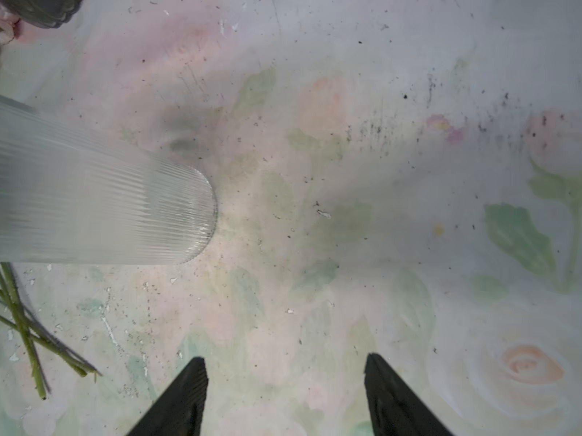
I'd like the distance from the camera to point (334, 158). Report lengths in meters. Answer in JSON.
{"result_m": 0.202}
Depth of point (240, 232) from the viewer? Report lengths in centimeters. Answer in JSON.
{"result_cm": 21.3}
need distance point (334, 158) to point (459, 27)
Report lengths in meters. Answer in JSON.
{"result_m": 0.125}
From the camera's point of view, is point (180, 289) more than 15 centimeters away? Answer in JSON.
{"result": true}
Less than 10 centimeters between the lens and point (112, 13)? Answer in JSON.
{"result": false}
